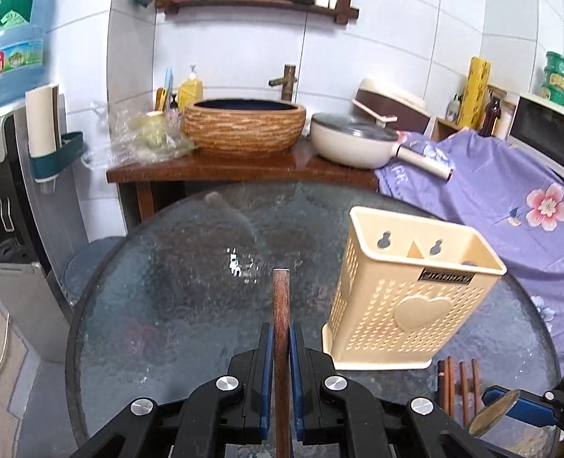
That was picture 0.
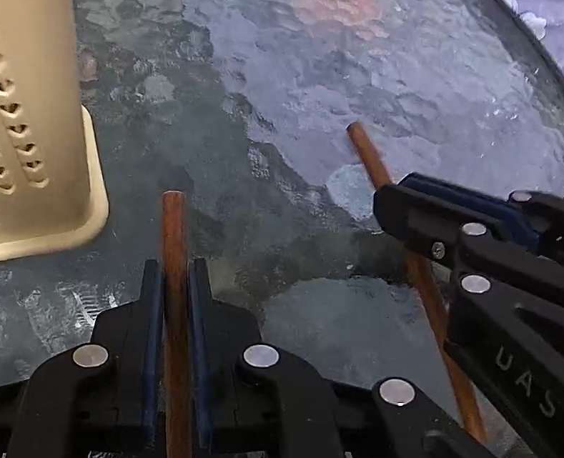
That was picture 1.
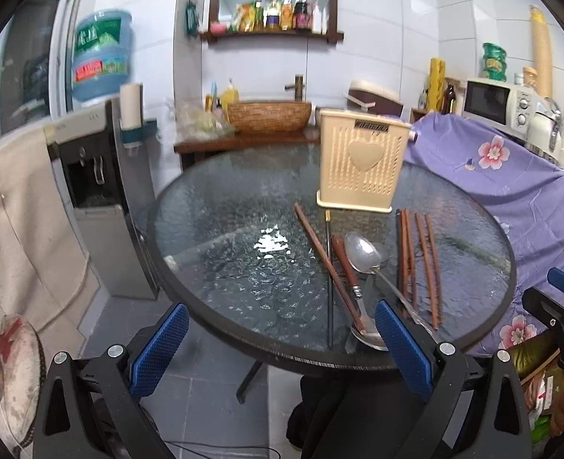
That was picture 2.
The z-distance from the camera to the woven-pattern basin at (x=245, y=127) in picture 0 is 702 mm.
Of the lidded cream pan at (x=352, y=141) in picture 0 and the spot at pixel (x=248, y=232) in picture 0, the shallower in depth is the spot at pixel (x=248, y=232) in picture 0.
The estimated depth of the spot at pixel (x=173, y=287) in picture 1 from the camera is 117 mm.
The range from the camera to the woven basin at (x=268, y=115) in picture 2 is 836 mm.
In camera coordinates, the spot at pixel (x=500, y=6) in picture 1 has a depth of 288 mm.
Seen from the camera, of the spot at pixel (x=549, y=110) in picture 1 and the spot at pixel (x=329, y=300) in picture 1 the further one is the spot at pixel (x=549, y=110) in picture 1.
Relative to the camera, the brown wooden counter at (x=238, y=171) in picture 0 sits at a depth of 725 mm.
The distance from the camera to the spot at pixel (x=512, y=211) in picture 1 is 121 mm.
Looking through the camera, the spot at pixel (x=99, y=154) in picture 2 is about 619 mm away.
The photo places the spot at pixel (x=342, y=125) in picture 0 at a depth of 755 mm.
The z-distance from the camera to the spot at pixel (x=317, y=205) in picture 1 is 162 mm.
